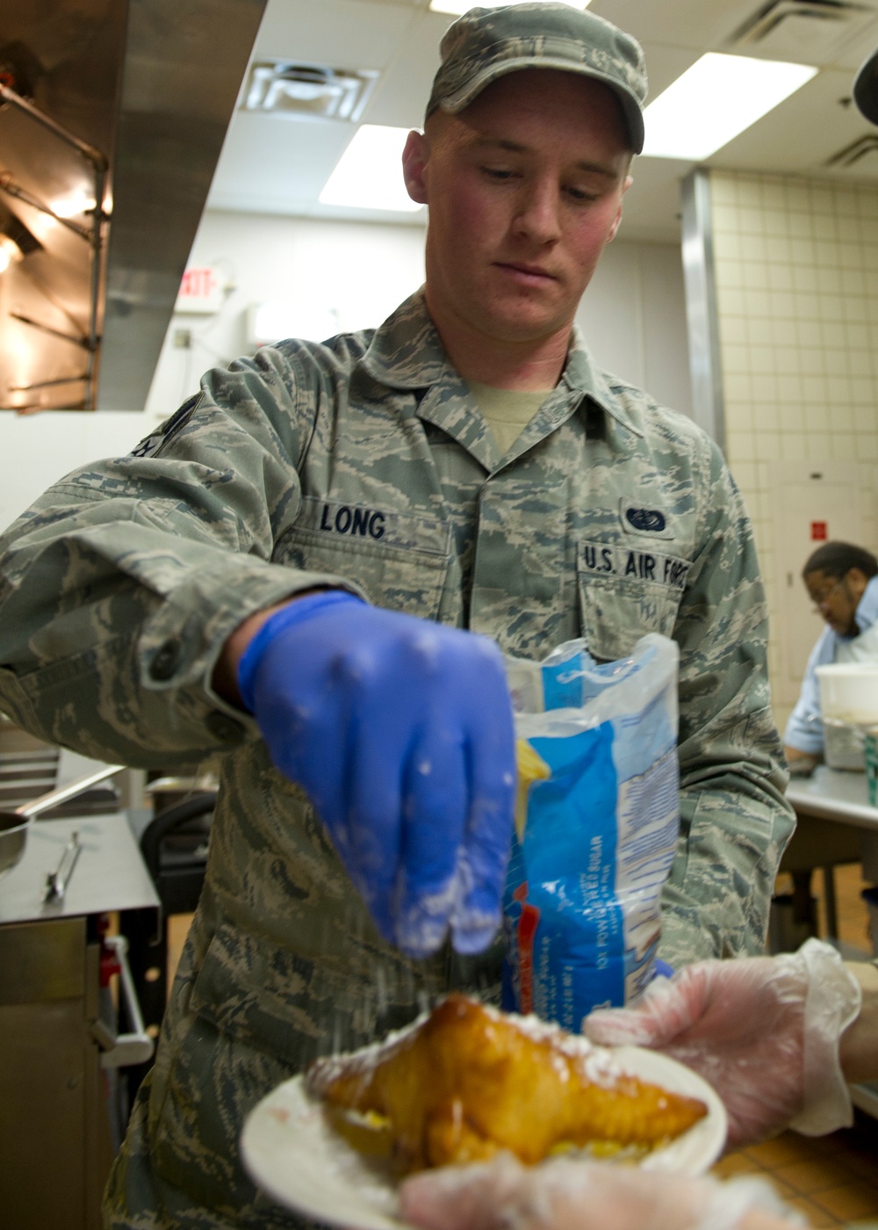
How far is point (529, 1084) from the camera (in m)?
0.564
